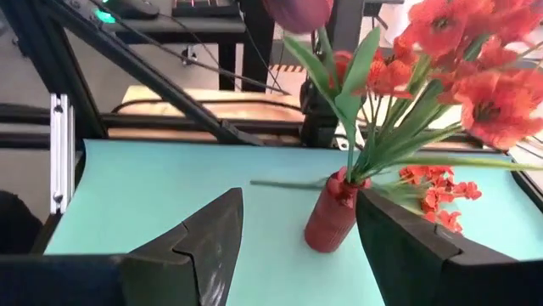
**Question:** With 7 centimeters more along my pointing direction, would I still be short of the red vase @ (333, 216)? (yes/no)
**Answer:** Yes

**Question:** The red vase @ (333, 216) - right of the hand or not? (yes/no)
**Answer:** Yes

